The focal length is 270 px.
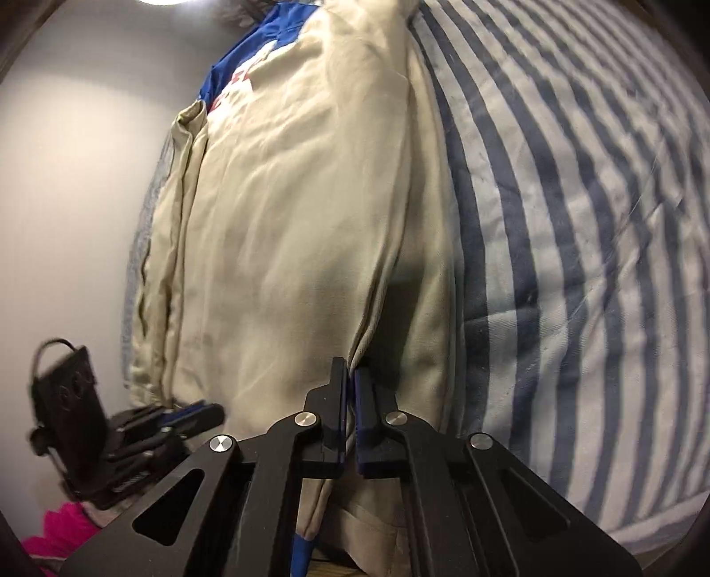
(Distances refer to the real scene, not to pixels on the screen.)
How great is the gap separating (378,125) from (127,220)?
72.5 cm

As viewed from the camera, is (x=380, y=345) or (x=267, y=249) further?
(x=267, y=249)

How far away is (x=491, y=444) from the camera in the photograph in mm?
60

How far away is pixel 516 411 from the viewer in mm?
80

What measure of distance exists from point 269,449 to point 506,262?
0.099 m

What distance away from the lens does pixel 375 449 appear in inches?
2.71

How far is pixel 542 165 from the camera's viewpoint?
78 mm

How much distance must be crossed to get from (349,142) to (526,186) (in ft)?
0.303

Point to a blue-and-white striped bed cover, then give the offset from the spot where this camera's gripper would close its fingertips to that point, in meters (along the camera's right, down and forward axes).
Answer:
[577,221], offset (0.082, -0.063, -0.059)

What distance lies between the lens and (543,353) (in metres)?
0.076

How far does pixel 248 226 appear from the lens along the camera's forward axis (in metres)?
0.176

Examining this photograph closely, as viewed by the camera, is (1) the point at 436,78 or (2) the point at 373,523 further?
(1) the point at 436,78

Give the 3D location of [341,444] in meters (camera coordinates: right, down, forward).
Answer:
(-0.001, 0.043, 0.071)

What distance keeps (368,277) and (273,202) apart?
0.092 metres

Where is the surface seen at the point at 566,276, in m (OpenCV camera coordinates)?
(0.076, -0.006, 0.072)

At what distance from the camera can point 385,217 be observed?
109 millimetres

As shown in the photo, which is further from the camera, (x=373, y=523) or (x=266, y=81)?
(x=266, y=81)

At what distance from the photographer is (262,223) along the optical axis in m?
0.166
